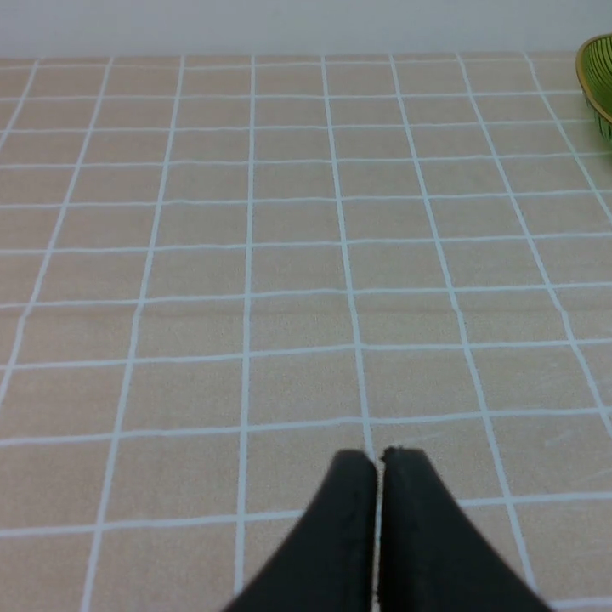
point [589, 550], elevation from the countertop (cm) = 0.0
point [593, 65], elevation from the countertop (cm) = 2.7
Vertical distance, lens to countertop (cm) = 23.0
